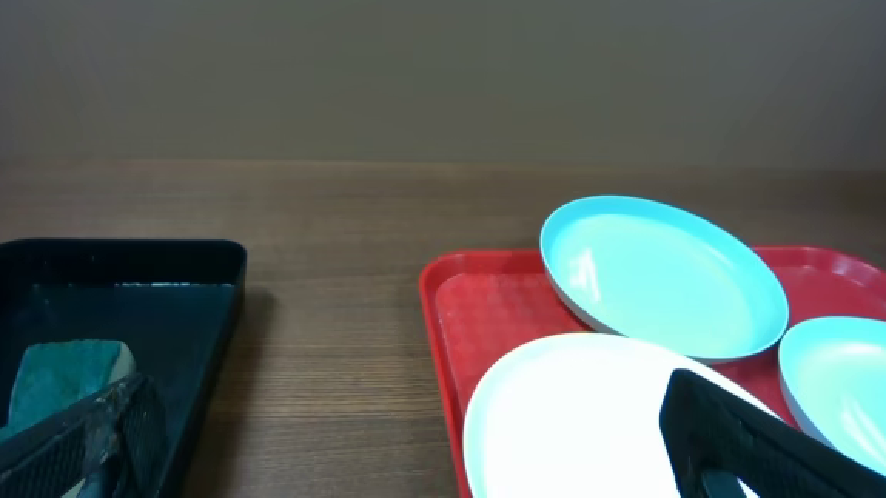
- Is it the black tray at (144, 292) or the white plate at (561, 420) that's closer to the gripper fingers?
- the white plate
